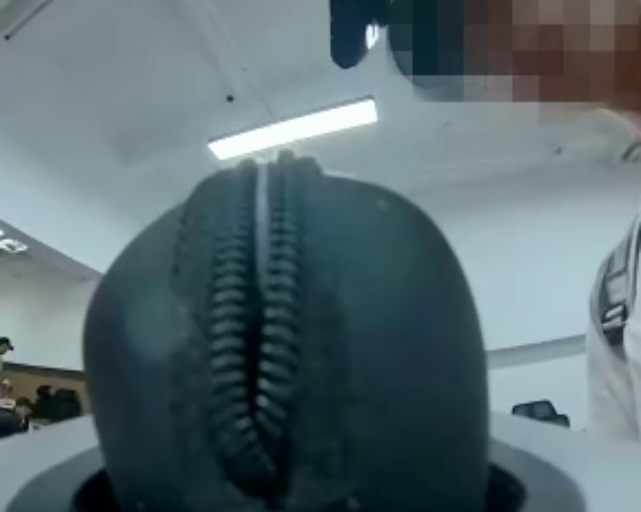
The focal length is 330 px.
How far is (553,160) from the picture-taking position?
115.93 inches

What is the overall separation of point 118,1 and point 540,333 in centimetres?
413.6

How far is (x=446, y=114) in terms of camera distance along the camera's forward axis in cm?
269.6

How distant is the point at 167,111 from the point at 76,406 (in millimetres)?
3811

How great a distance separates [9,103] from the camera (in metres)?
1.711

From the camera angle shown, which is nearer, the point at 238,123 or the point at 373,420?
the point at 373,420

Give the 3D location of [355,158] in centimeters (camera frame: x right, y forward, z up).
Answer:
(35.0, 314.9, 94.4)

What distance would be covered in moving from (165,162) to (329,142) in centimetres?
155.9

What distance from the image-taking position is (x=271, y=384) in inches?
2.80

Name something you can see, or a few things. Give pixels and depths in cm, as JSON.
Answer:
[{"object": "zip", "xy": [260, 315], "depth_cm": 7.3}]

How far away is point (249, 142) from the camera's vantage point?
87.44 inches

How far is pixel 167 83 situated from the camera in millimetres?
2345

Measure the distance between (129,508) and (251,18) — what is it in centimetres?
257.1

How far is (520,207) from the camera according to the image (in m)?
3.005

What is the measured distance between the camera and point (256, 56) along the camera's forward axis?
2225 millimetres

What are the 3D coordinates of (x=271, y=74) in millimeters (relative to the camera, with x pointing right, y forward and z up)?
(-368, 2369, 1417)

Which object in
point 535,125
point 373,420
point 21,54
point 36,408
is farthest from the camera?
point 36,408

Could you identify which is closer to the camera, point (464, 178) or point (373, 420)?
point (373, 420)
